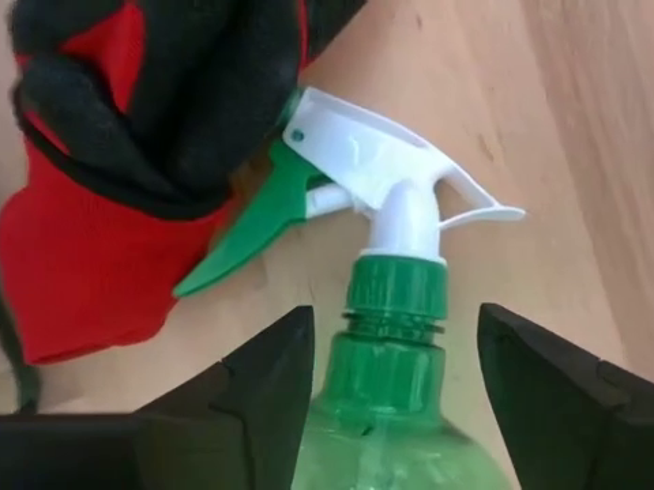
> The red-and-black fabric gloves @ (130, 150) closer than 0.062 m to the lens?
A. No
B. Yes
A
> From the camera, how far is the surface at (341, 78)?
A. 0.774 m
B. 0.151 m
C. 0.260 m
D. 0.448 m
B
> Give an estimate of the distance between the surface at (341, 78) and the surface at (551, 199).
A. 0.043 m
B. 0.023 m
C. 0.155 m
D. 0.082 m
D
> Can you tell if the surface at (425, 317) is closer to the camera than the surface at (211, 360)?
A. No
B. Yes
B
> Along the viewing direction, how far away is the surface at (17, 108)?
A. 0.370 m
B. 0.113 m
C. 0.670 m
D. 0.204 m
B
